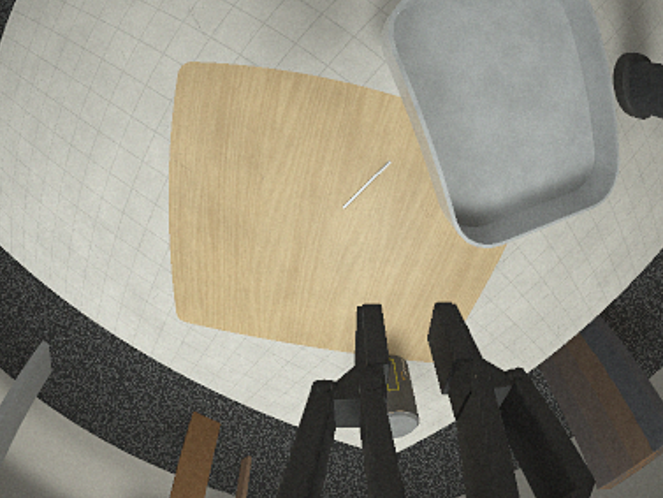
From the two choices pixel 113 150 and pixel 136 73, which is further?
pixel 113 150

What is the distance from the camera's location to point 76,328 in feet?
5.72

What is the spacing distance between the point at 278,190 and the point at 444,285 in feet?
0.77

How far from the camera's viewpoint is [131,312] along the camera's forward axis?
1.360ft

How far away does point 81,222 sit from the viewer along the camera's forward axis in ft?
1.12

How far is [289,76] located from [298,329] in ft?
1.04

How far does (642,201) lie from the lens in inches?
11.96

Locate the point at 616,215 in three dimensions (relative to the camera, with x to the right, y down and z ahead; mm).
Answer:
(412, -62, 320)

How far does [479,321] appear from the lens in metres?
0.41

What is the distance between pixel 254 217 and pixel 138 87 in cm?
20.5

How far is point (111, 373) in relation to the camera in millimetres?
1978

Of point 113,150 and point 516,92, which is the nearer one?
point 516,92

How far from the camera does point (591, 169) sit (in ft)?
0.95

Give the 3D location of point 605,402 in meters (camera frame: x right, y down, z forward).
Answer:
(1.581, 0.843, 1.138)

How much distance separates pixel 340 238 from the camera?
0.35m

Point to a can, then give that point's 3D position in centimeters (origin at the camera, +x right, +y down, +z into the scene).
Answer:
[401, 398], at (9.1, 19.5, 36.8)

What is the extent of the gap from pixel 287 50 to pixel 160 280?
32.5 centimetres

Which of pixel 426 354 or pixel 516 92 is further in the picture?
pixel 426 354

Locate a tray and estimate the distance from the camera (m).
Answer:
(507, 101), 0.267 m
